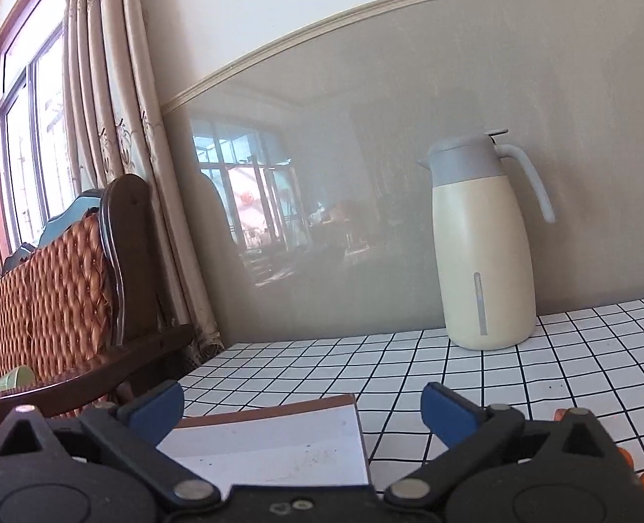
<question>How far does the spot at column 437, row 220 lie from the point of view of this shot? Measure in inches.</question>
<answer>18.1 inches from the camera.</answer>
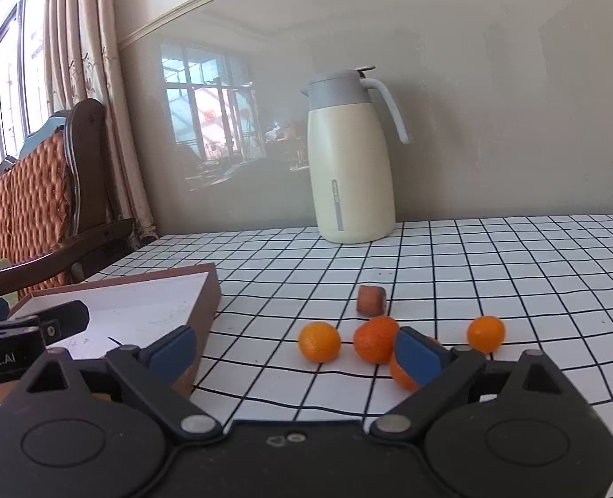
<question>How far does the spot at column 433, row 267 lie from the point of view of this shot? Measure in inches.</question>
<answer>15.4 inches from the camera.</answer>
